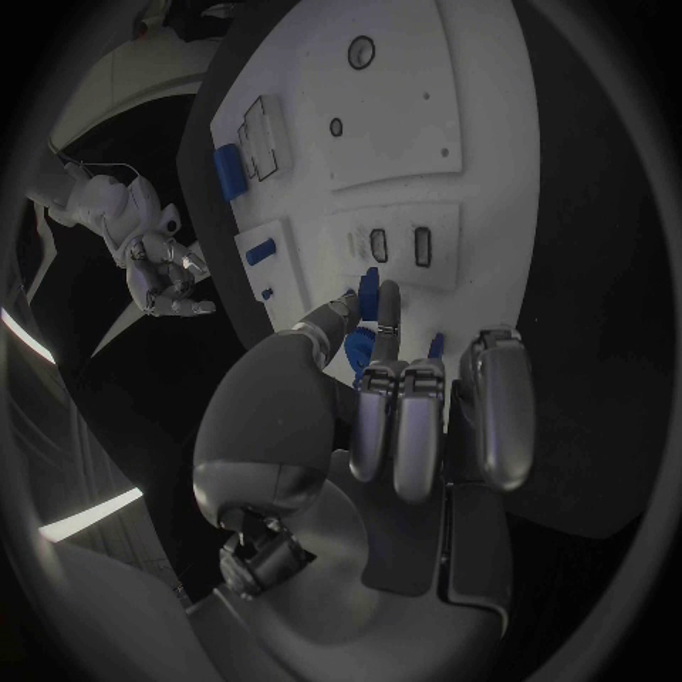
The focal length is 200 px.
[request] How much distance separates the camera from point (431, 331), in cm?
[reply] about 16.7cm
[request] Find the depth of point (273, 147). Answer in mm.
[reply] about 140mm
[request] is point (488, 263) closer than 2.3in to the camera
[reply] no
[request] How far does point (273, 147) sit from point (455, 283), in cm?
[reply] about 18.9cm
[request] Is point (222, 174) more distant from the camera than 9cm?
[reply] yes
